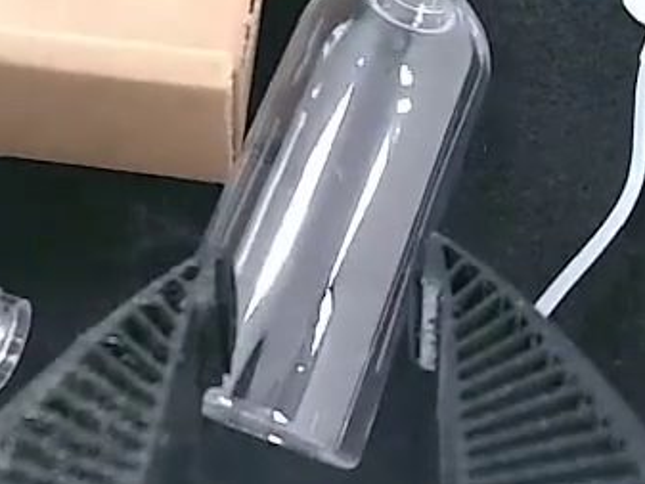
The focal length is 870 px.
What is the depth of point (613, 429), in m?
0.095
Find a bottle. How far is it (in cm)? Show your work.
Location: (333, 198)
Edge pixels: (247, 144), (438, 207)
Apparent span = √((438 − 247)² + (207 − 144)²) = 201 px
Physical span ≈ 3.8 cm
Depth = focal length × physical span ÷ apparent span = 870 × 3.8 ÷ 201 = 16.4 cm
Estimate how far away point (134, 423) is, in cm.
9.9
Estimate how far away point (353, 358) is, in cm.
14.7
